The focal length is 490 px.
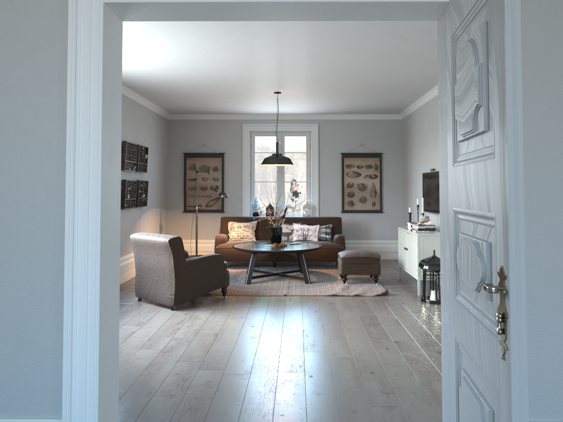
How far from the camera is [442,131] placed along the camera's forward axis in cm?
212

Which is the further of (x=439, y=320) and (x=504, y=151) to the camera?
(x=439, y=320)

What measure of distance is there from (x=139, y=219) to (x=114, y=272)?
569cm

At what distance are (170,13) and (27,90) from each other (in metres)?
0.68

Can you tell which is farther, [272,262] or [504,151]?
[272,262]

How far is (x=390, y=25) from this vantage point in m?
4.15

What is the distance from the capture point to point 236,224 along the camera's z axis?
8.51 meters

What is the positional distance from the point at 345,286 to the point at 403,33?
3.34 m

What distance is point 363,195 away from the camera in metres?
9.14

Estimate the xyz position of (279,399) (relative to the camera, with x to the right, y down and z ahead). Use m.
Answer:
(-0.02, 1.21, 3.07)

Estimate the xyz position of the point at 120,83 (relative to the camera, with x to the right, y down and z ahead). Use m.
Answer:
(-0.73, -0.56, 2.21)

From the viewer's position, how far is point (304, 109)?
857 cm

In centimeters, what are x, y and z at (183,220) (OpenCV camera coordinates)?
(-187, 23, 930)

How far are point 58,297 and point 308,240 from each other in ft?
21.1

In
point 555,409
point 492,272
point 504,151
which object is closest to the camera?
point 504,151

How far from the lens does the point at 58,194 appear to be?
80.0 inches

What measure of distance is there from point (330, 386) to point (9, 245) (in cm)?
218

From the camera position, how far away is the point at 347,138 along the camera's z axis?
9.15 m

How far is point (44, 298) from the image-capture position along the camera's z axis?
6.70ft

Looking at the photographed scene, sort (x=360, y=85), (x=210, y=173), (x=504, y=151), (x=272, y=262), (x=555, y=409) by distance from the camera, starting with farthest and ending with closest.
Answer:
(x=210, y=173) → (x=272, y=262) → (x=360, y=85) → (x=555, y=409) → (x=504, y=151)

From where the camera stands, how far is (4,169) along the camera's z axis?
80.1 inches

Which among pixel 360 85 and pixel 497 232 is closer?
pixel 497 232

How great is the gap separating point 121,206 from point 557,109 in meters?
5.94
